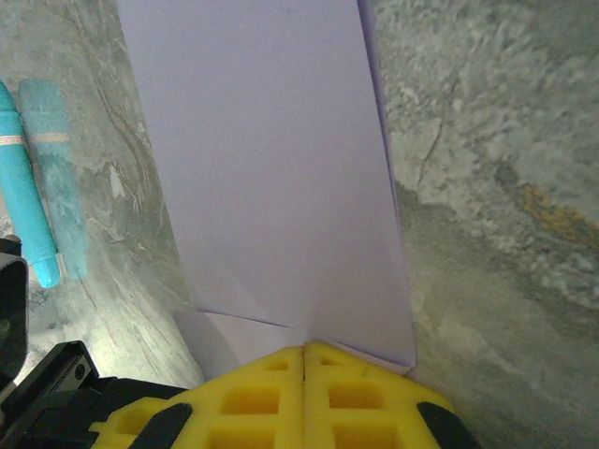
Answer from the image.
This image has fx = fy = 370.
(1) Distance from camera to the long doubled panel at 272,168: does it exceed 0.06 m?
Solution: Yes
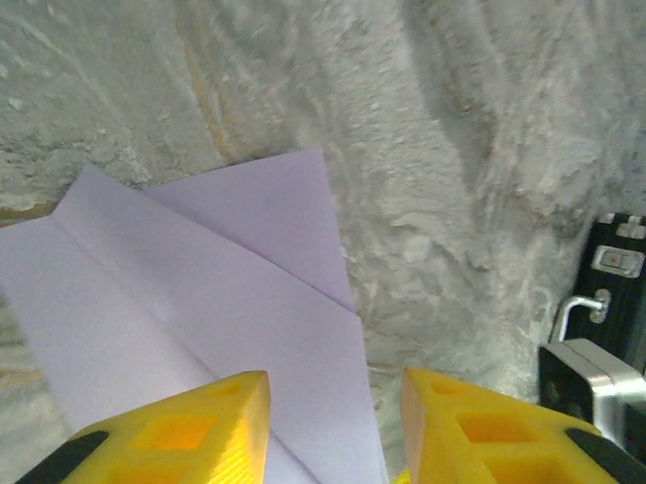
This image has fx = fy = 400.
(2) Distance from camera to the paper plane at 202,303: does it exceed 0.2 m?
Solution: No
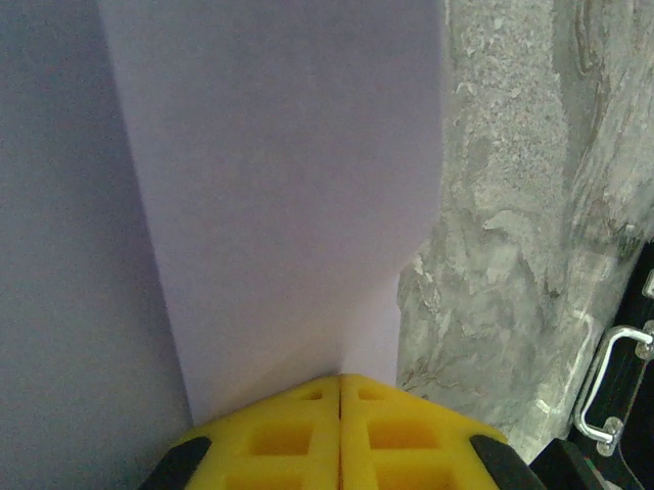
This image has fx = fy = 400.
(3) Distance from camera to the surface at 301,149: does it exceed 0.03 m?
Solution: Yes
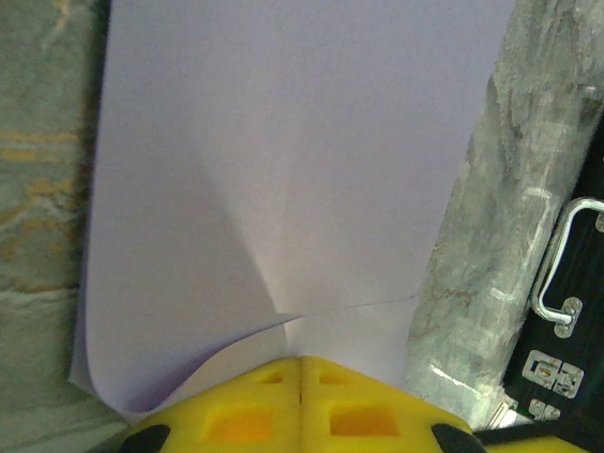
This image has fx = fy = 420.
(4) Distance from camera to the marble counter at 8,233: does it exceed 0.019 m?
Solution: Yes
